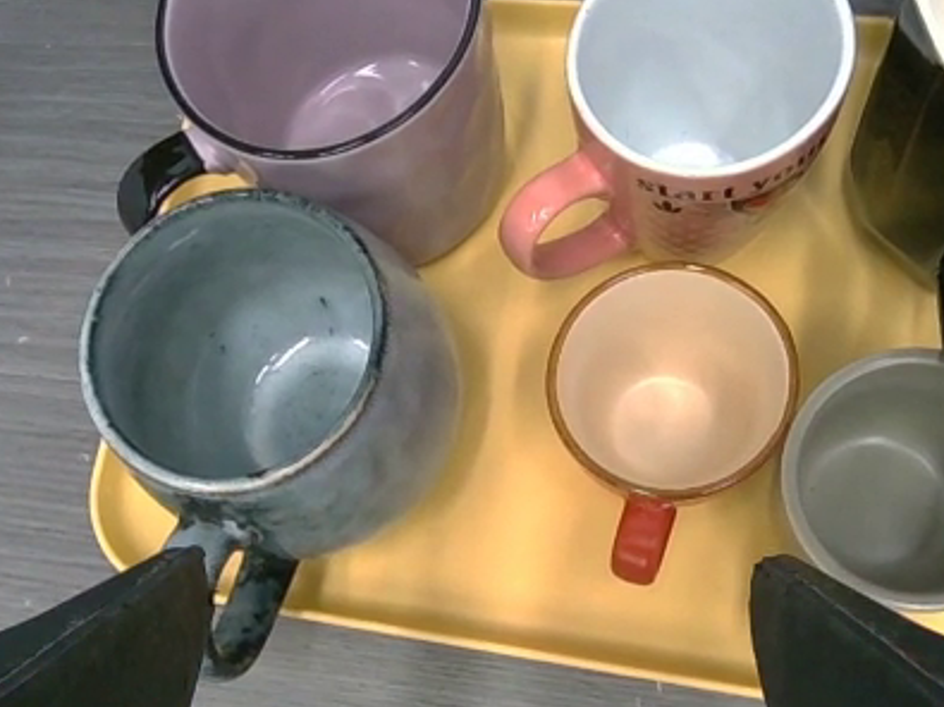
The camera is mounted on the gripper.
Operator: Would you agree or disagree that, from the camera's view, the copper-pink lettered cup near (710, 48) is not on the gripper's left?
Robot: agree
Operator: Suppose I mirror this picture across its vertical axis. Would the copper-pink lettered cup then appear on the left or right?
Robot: left
